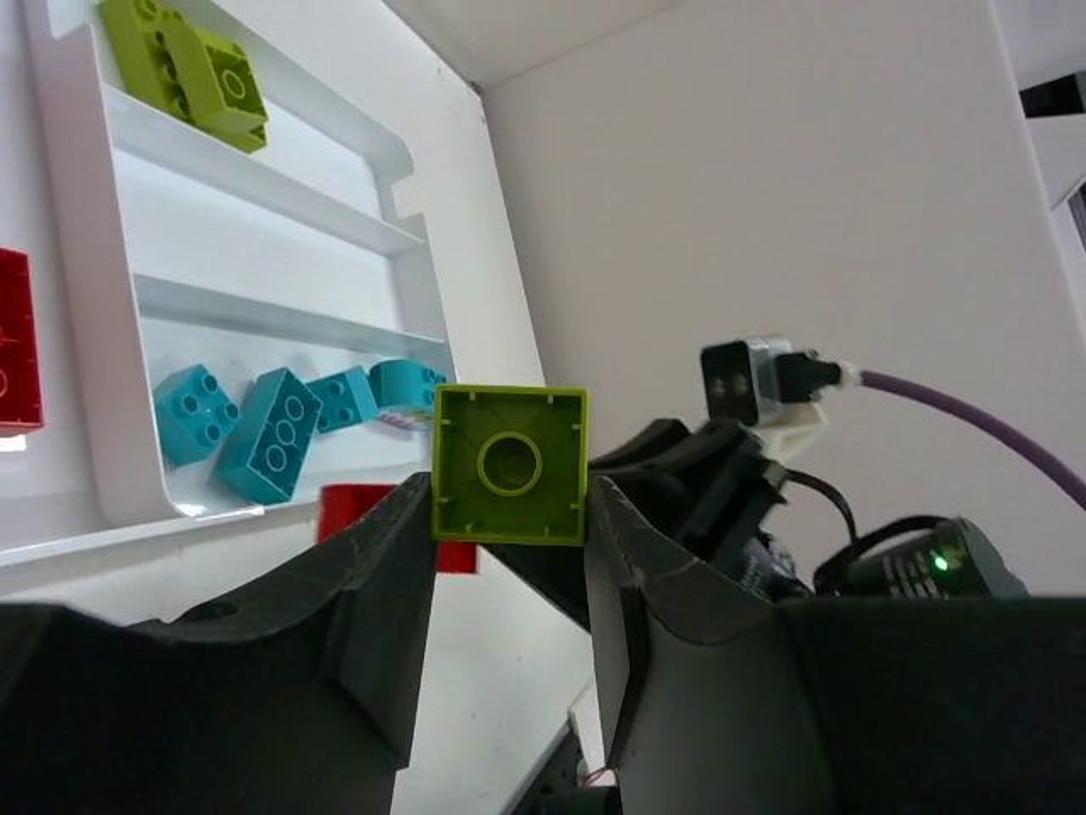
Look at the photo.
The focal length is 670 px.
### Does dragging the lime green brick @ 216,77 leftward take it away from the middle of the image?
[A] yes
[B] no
A

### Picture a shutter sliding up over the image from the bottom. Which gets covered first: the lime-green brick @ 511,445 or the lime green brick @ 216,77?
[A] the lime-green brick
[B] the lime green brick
A

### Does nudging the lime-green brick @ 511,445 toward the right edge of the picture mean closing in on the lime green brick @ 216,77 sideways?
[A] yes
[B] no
B

